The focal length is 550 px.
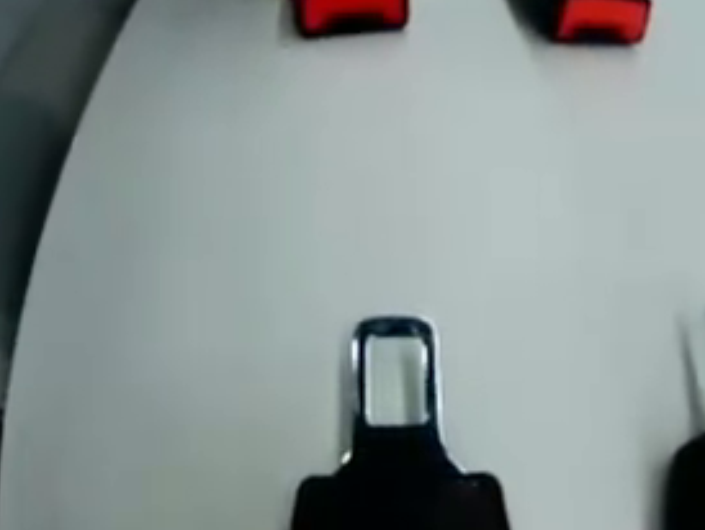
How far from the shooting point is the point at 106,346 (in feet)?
0.518

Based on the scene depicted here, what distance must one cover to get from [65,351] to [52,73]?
0.547 ft

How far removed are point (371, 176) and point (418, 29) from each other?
95mm

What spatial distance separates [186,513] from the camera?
129mm

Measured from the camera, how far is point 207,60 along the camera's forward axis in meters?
0.232

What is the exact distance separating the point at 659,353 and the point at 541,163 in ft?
0.258

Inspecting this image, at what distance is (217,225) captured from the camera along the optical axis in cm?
17.8

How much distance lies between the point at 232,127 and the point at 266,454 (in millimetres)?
126

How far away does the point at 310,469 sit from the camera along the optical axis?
0.134m

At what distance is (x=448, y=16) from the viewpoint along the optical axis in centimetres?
23.8

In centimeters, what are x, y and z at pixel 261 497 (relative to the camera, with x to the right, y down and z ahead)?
(-2.4, 5.9, 13.0)

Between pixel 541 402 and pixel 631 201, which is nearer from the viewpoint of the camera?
pixel 541 402

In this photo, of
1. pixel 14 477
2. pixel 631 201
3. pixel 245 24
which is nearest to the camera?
pixel 14 477

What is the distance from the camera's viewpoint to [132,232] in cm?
18.1

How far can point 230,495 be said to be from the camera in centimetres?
13.1

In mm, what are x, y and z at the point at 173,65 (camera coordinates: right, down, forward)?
(-83, -95, 234)

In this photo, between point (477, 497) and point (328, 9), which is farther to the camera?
point (328, 9)

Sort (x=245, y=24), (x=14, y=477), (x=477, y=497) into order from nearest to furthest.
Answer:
(x=477, y=497) < (x=14, y=477) < (x=245, y=24)

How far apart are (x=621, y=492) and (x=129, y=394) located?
0.143m

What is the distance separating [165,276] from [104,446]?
57 mm

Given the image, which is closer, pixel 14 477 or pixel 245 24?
pixel 14 477

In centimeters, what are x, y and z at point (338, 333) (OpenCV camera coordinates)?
(-0.4, 1.9, 15.4)

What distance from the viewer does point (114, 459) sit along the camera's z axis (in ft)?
0.453
